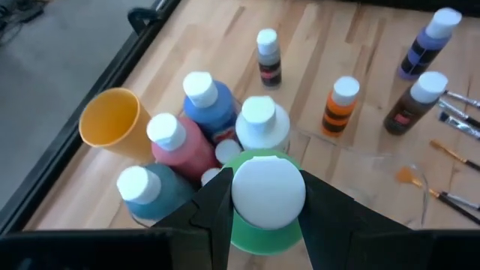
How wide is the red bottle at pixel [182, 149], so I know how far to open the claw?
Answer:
approximately 0.045 metres
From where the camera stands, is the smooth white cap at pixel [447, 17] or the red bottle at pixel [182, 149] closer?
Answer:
the red bottle
